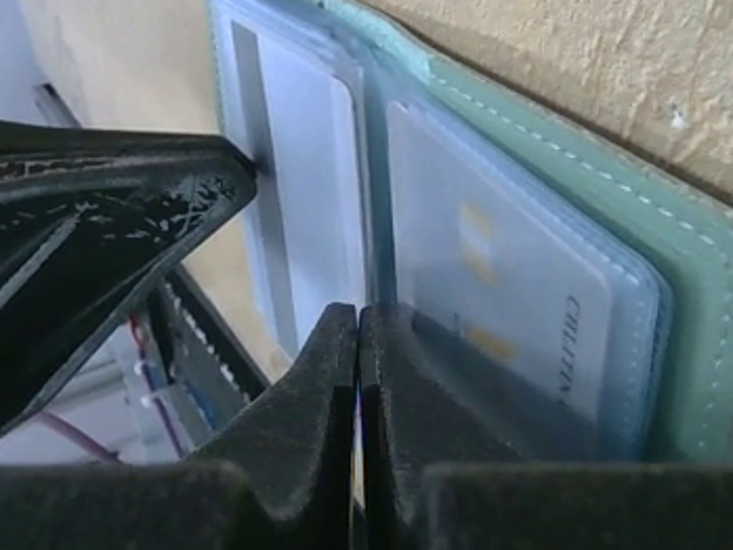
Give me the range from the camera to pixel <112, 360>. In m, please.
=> I'd estimate 0.855 m.
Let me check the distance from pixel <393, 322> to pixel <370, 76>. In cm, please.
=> About 4.1 cm apart.
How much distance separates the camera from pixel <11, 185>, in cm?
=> Somewhere near 15.7 cm.
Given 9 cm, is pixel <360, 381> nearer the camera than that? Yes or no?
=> no
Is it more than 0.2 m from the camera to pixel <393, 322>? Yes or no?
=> no
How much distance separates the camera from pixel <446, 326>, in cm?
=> 13.3 cm.
